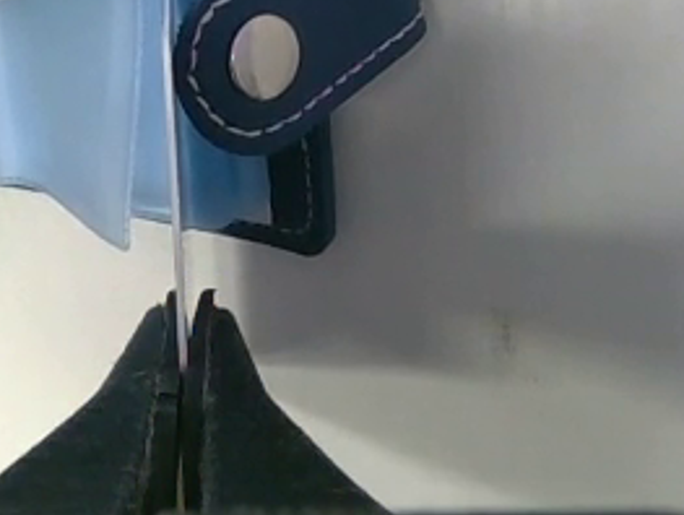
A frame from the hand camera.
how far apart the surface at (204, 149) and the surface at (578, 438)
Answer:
72 mm
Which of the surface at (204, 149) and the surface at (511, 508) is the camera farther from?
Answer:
the surface at (511, 508)
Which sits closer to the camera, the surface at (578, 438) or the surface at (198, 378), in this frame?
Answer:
the surface at (198, 378)
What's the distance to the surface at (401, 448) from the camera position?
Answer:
180 mm
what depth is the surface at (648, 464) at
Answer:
158 mm
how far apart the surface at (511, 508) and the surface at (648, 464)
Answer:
27 mm
